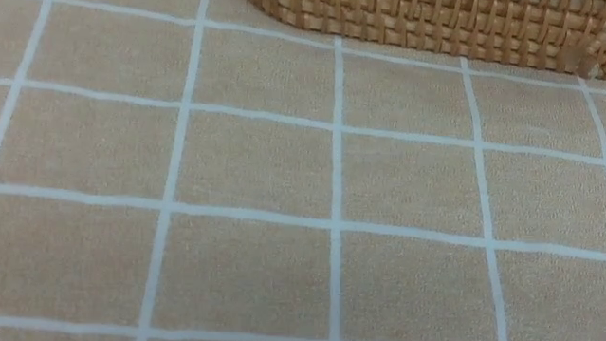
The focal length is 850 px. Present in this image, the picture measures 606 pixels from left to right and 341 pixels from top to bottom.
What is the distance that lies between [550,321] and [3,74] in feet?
0.613

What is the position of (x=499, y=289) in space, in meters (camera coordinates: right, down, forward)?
(0.060, 0.037, 0.261)

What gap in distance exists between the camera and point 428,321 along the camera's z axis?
9.85 inches

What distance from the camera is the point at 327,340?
24.2 cm

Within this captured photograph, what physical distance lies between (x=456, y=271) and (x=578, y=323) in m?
0.041

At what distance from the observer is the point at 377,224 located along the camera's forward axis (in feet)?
0.887

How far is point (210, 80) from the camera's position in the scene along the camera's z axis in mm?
295

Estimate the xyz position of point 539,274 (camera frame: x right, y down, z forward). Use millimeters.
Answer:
(75, 33, 267)

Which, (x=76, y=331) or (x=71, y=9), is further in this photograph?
(x=71, y=9)

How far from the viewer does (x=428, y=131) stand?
0.296 meters

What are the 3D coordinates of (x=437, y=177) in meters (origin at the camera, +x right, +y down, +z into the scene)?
(0.045, 0.002, 0.285)

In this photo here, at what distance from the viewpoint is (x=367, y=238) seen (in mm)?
266

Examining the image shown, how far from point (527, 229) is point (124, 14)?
6.24 inches

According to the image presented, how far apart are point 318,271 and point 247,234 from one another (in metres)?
0.024

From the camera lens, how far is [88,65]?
0.296 m

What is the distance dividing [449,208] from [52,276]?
12.1 cm

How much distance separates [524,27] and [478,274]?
0.091 m

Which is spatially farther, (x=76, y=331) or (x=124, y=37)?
(x=124, y=37)

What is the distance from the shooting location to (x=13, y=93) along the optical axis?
0.915 ft

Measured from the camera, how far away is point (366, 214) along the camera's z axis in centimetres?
27.2
